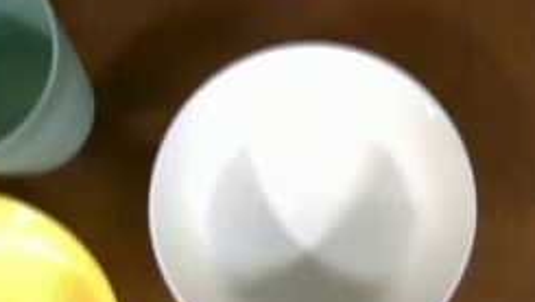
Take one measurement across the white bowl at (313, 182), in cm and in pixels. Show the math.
Actual size: about 12.1 cm
Edges: (149, 208), (474, 208)
Size in pixels = 474 - 149 = 325 px
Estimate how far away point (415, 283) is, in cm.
28.7
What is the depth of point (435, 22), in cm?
31.8
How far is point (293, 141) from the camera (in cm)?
30.5
